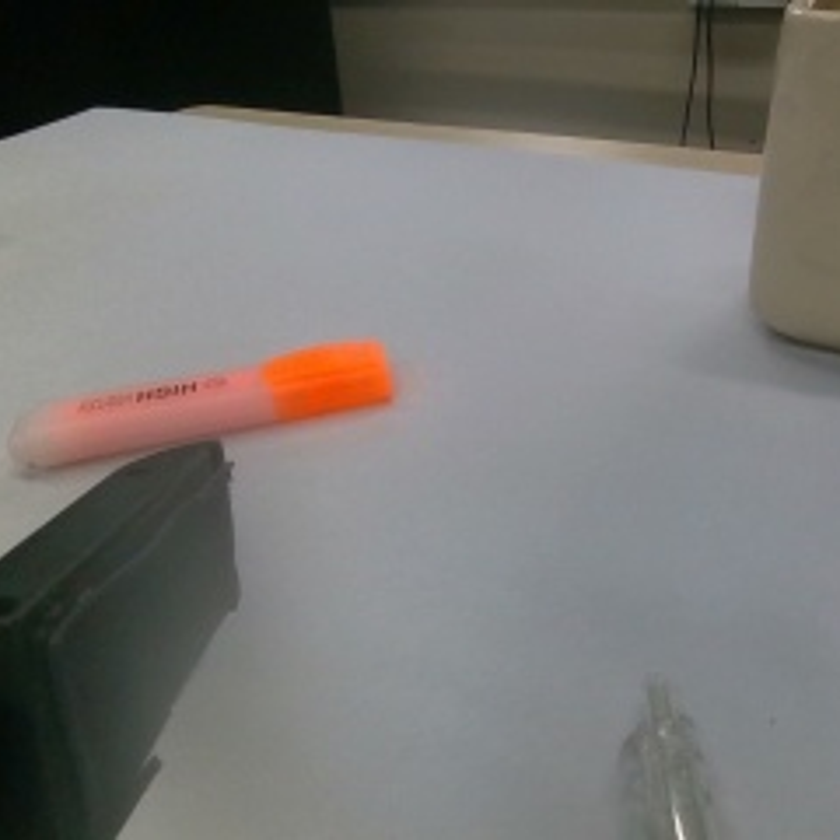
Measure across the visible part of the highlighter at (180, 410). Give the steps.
Actual size ≈ 12.0 cm
Opposite edges: (10, 446), (390, 366)
Size in pixels = √((390 − 10)² + (446 − 366)²) = 388 px
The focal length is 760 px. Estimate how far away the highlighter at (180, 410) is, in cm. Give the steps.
Depth = focal length × actual size ÷ size in pixels = 760 × 12.0 ÷ 388 = 23.5 cm
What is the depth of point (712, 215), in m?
0.371
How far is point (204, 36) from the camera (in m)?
1.054
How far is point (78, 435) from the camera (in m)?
0.235
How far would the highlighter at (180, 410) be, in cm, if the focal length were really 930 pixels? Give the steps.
Depth = focal length × actual size ÷ size in pixels = 930 × 12.0 ÷ 388 = 28.8 cm
